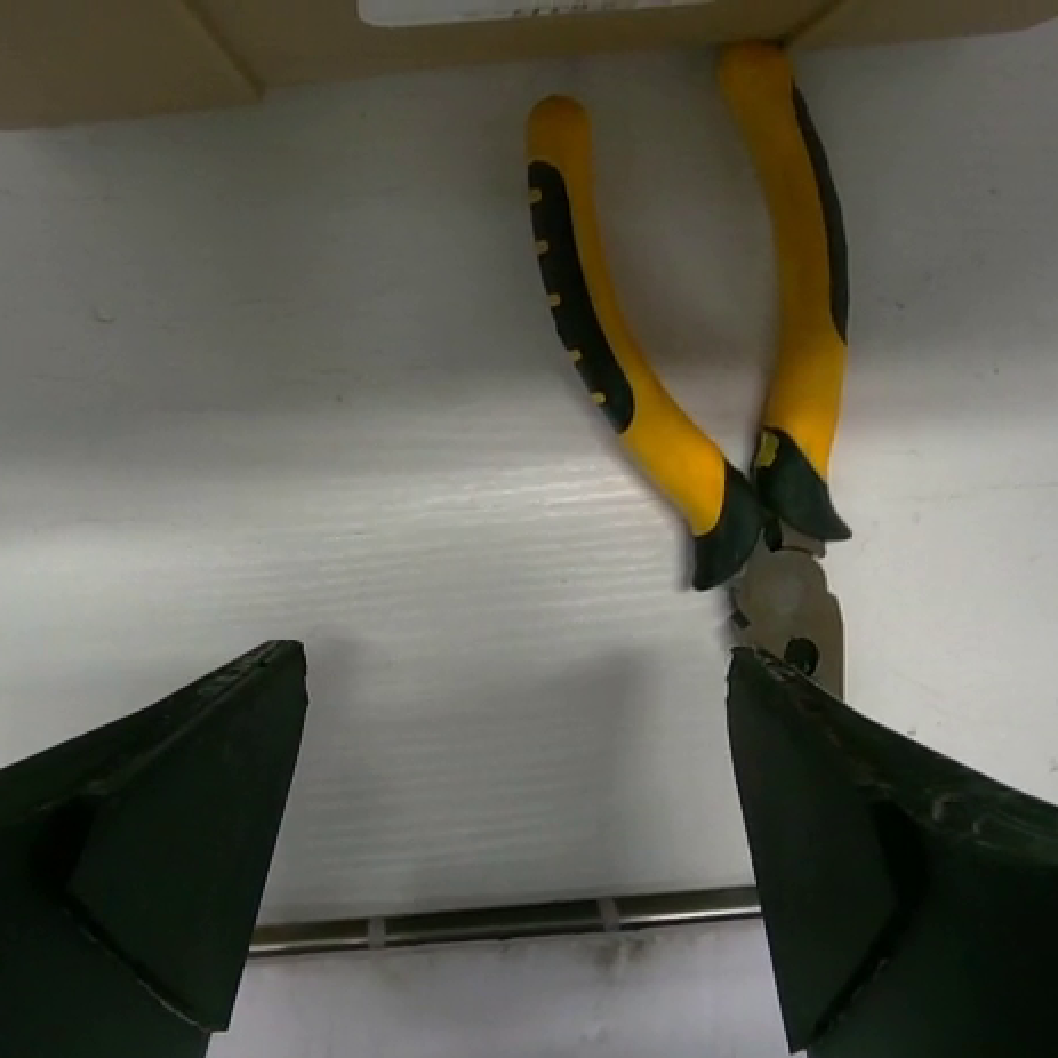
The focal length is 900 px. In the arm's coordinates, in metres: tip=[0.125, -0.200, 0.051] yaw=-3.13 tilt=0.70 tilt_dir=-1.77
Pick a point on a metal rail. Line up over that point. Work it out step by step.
Metal rail: pixel (515, 919)
Where the gripper would land: (486, 600)
Gap right in the picture ≈ 0.005 m
Gap up in the picture ≈ -0.076 m
Picture right, in the arm's axes = (cos(yaw), sin(yaw)) = (cos(-3.13), sin(-3.13)) = (-1.000, -0.012)
Picture up, in the arm's axes = (-sin(yaw), cos(yaw)) = (0.012, -1.000)
Move = gap right × picture right + gap up × picture up = 0.005 × (-1.000, -0.012) + (-0.076) × (0.012, -1.000) = (-0.006, 0.076) m
Goal = tip + move = (0.125, -0.200) + (-0.006, 0.076) = (0.119, -0.124) m
Distance to move = √((-0.006)² + 0.076²) = 0.076 m
Lined up to begin with (within 0.02 m)? 0.076 ≥ 0.02, so no
